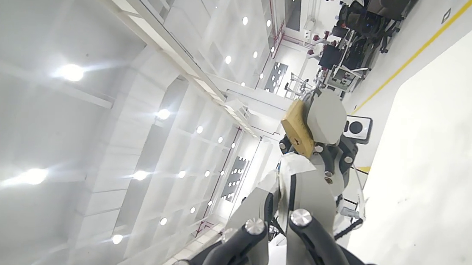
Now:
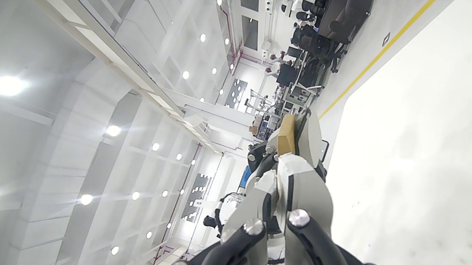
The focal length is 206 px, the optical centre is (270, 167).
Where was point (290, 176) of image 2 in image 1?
moved
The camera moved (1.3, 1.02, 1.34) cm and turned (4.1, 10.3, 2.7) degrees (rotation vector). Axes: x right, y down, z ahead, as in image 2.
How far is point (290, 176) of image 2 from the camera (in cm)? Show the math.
In image 1: it moved, so can't triangulate
Estimated depth ≈ 12.8 cm
